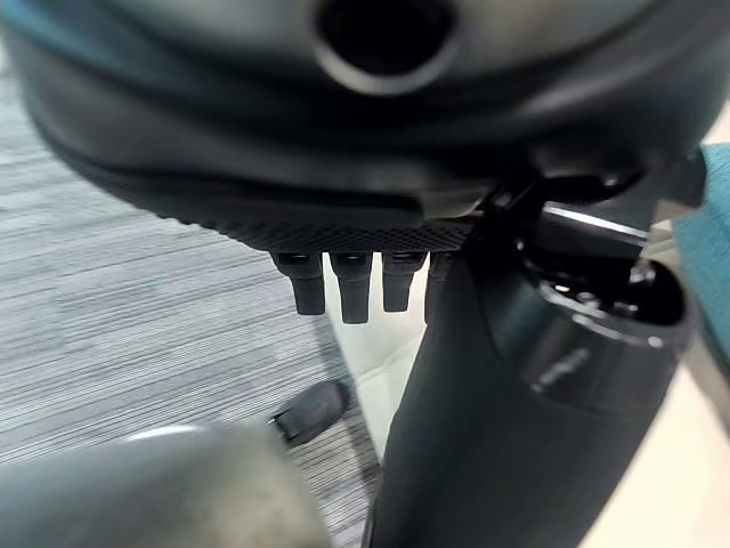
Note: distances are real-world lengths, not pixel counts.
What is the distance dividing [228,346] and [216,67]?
0.61 metres

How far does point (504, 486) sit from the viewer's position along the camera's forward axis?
0.212 ft

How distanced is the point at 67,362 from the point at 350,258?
0.64m

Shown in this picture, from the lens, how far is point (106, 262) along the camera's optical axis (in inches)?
23.29

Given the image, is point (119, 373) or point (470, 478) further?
point (119, 373)

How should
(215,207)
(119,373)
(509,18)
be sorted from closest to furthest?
(509,18), (215,207), (119,373)

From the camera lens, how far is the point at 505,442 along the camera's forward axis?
6.2 centimetres

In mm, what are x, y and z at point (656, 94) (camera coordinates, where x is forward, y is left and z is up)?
(45, -36, 25)

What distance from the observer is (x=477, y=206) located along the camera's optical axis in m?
0.07

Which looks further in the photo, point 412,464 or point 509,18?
point 412,464

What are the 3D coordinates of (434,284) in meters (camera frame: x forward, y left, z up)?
(0.119, -0.018, 0.001)

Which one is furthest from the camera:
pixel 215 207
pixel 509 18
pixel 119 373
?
pixel 119 373

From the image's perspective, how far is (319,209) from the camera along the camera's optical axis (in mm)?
64

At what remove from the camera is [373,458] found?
0.59m

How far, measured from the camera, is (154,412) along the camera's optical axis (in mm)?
544

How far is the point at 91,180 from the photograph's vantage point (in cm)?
6.1

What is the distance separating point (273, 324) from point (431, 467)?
22.86 inches

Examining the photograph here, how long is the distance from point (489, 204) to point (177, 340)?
636 mm

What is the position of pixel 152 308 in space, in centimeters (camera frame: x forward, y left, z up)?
(58.4, 38.7, -3.6)

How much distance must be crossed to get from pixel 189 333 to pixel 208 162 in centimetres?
61.4

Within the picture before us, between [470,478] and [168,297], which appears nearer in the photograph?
[470,478]

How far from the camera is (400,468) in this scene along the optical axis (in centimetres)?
8.2

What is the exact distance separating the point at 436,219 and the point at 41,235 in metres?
0.78
